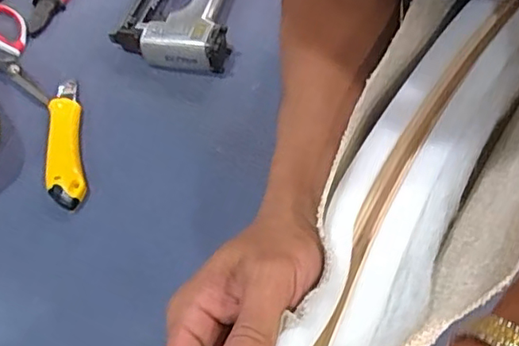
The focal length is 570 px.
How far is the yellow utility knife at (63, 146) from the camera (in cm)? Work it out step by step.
Edges: (60, 84), (69, 211)
Actual size parallel to the image plane ≈ 13.2 cm
Apparent size = √((69 - 60)² + (211 - 84)²) = 127 px
Depth = focal length × actual size / apparent size = 570 × 13.2 / 127 = 59.2 cm
